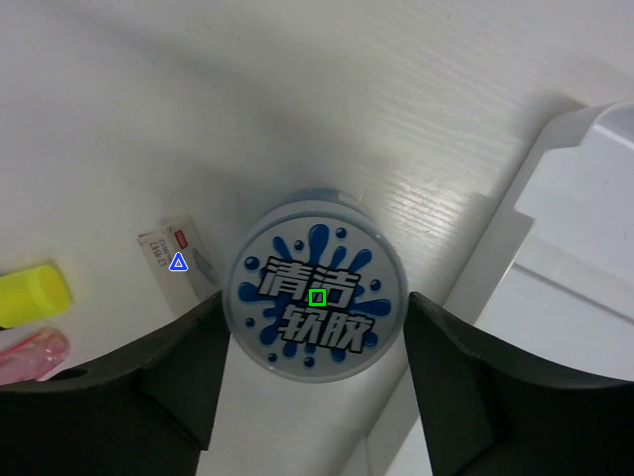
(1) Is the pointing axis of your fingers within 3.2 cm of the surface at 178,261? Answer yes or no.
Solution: no
